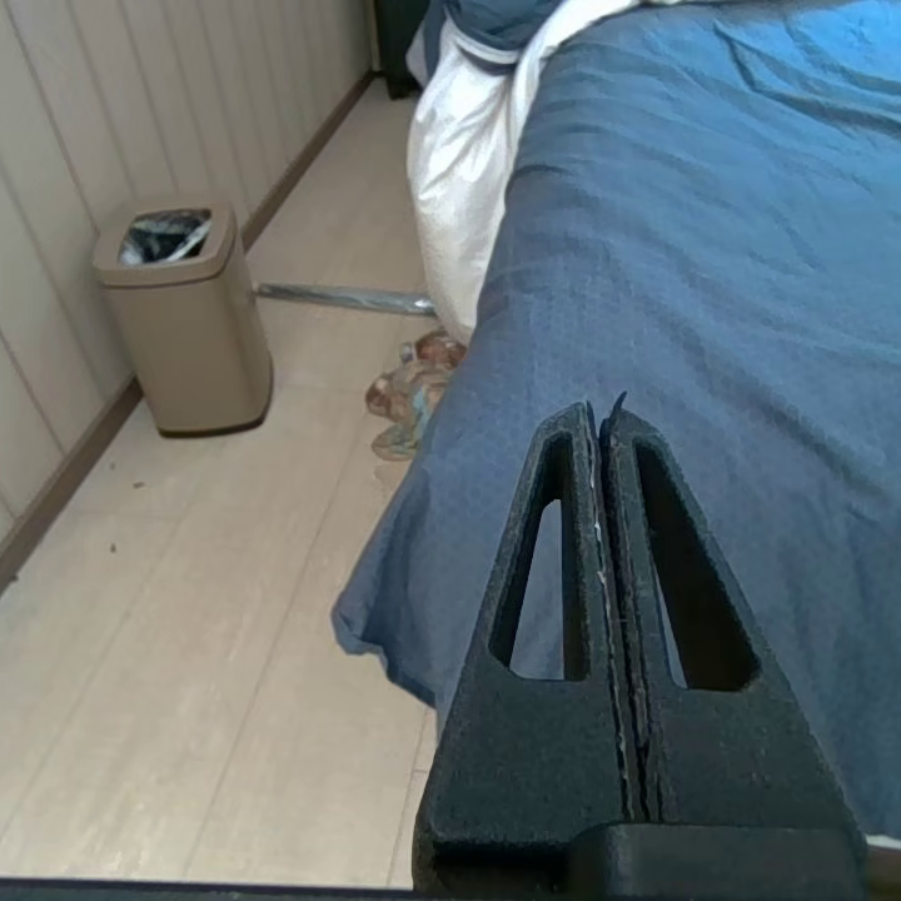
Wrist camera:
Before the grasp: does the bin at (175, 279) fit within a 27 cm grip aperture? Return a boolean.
True
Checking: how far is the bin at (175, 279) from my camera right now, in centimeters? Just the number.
113.4
